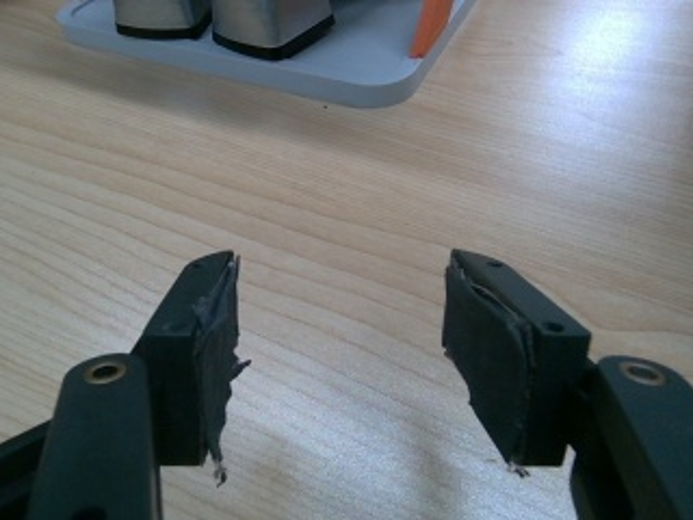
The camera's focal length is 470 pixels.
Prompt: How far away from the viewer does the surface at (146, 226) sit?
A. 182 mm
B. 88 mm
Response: A

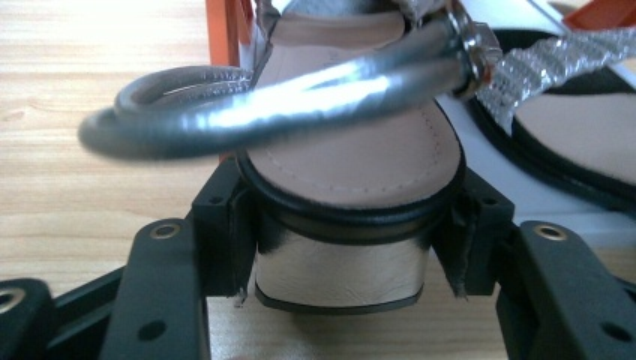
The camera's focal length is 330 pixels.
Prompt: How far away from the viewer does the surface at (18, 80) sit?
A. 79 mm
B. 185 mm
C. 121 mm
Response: B

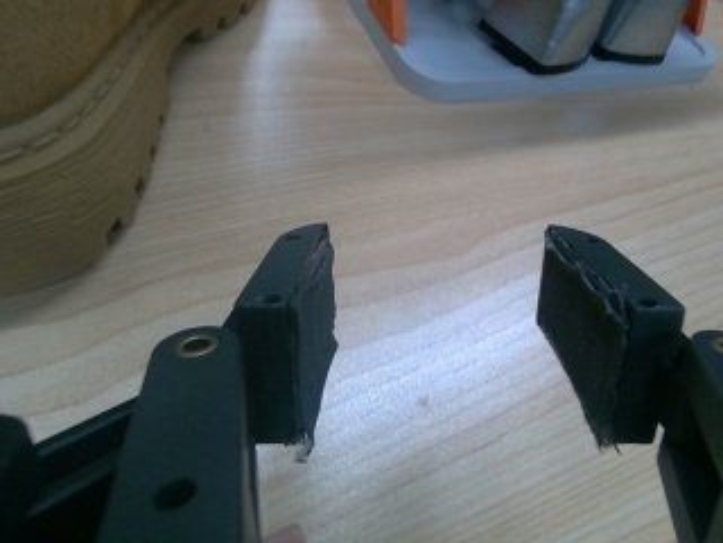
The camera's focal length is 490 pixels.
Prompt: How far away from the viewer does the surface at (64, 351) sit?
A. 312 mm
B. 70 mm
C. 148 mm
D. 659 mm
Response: C

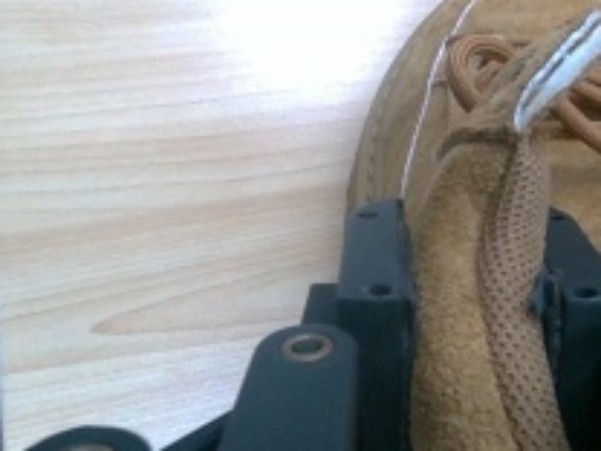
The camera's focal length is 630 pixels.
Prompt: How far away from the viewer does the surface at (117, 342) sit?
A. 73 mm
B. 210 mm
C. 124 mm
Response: B

